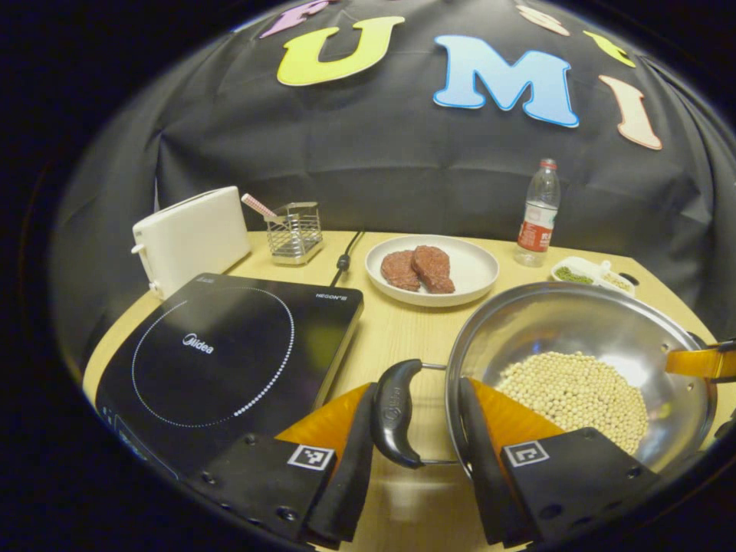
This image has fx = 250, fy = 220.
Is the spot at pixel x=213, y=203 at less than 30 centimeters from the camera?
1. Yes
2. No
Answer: 2
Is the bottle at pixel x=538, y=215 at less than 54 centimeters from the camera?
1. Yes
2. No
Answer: 1
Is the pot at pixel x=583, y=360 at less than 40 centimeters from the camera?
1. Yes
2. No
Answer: 1
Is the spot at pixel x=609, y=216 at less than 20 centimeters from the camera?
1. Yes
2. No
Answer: 2
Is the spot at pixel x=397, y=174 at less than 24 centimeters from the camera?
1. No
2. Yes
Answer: 1
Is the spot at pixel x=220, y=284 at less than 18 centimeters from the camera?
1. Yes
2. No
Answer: 2
